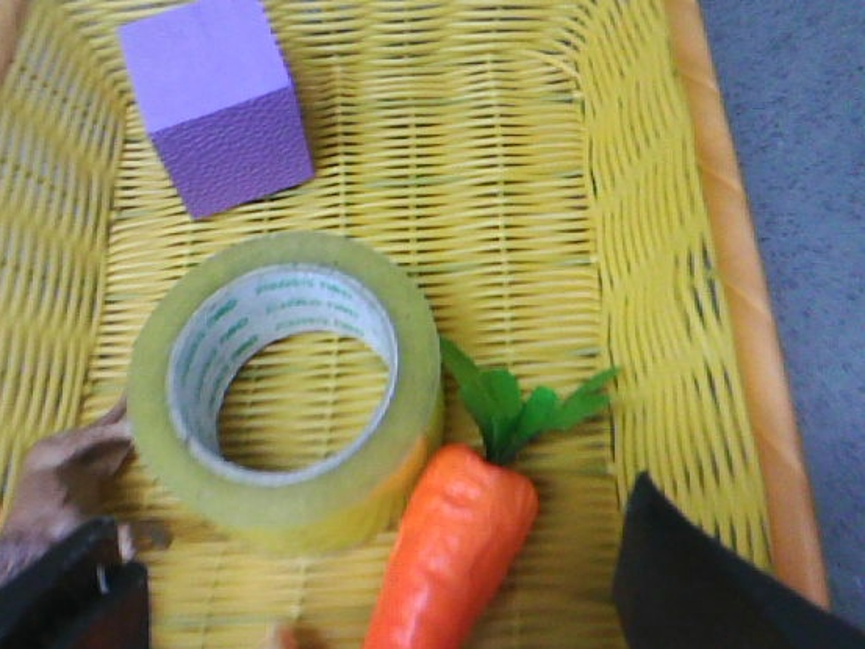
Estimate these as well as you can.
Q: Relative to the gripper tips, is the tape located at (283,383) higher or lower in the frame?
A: In the frame, the tape located at (283,383) appears higher than the gripper tips.
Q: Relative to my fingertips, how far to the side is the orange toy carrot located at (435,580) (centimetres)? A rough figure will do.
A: 2 cm right, roughly.
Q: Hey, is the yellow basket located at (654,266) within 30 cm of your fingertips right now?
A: Yes.
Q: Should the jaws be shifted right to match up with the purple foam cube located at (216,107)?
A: No.
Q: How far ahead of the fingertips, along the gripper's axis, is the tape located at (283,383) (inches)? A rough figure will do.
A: About 8 in, forward only.
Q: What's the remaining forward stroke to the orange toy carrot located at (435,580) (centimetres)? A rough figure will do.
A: The orange toy carrot located at (435,580): 11 cm.
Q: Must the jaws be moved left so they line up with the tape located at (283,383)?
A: Yes.
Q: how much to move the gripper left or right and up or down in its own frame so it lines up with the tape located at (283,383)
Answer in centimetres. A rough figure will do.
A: It's 4 cm left and 5 cm down.
